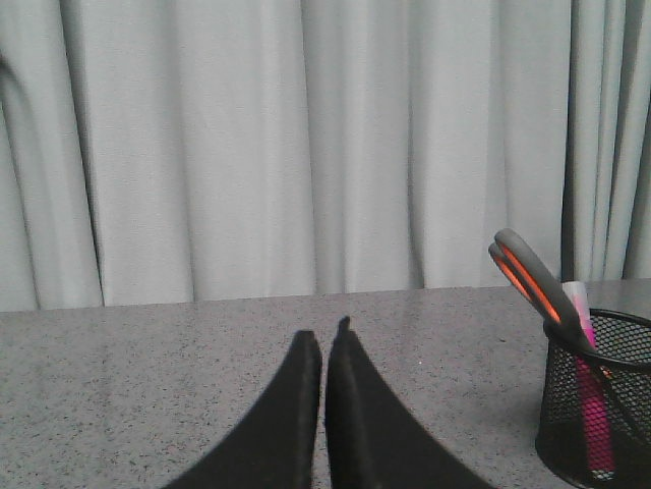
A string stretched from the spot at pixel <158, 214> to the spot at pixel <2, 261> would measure 174 mm.
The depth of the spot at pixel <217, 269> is 650 mm.
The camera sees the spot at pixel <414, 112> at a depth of 660 mm.
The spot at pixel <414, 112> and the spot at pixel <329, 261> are 227 mm apart.
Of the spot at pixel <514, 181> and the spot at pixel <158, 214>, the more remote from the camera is the spot at pixel <514, 181>.
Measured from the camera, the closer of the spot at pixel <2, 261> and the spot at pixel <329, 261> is the spot at pixel <2, 261>.
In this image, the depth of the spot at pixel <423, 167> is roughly 670 mm.
